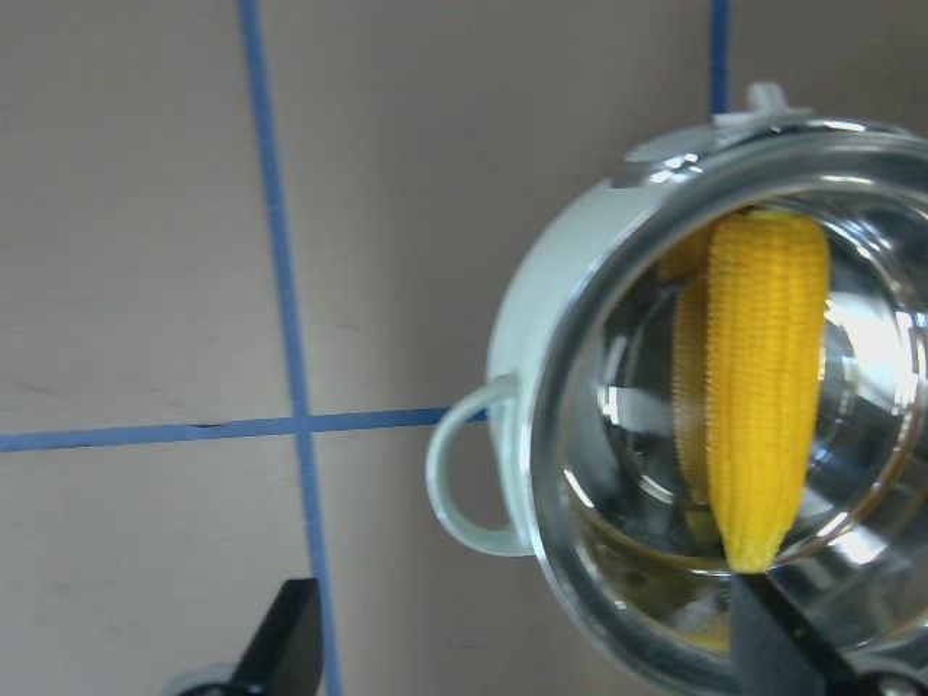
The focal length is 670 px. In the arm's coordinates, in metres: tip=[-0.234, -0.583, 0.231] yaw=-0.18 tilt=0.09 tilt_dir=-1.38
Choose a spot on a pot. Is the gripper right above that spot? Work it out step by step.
Pot: at (582, 334)
Where the gripper would land: (488, 434)
Gap right in the picture ≈ 0.033 m
Gap up in the picture ≈ 0.046 m
Picture right, in the arm's axes = (cos(yaw), sin(yaw)) = (cos(-0.18), sin(-0.18)) = (0.984, -0.179)
Picture up, in the arm's axes = (-sin(yaw), cos(yaw)) = (0.179, 0.984)
Move = gap right × picture right + gap up × picture up = 0.033 × (0.984, -0.179) + 0.046 × (0.179, 0.984) = (0.041, 0.039) m
Target = tip + move = (-0.234, -0.583) + (0.041, 0.039) = (-0.193, -0.544) m
Distance to move = √(0.041² + 0.039²) = 0.057 m
Lined up (within 0.02 m)? 0.057 ≥ 0.02, so no
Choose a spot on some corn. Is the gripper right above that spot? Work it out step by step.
Corn: at (769, 257)
Where the gripper would land: (488, 434)
Gap right in the picture ≈ 0.121 m
Gap up in the picture ≈ 0.071 m
Picture right, in the arm's axes = (cos(yaw), sin(yaw)) = (cos(-0.18), sin(-0.18)) = (0.984, -0.179)
Picture up, in the arm's axes = (-sin(yaw), cos(yaw)) = (0.179, 0.984)
Move = gap right × picture right + gap up × picture up = 0.121 × (0.984, -0.179) + 0.071 × (0.179, 0.984) = (0.132, 0.048) m
Target = tip + move = (-0.234, -0.583) + (0.132, 0.048) = (-0.102, -0.535) m
Distance to move = √(0.132² + 0.048²) = 0.140 m
Lined up (within 0.02 m)? 0.140 ≥ 0.02, so no
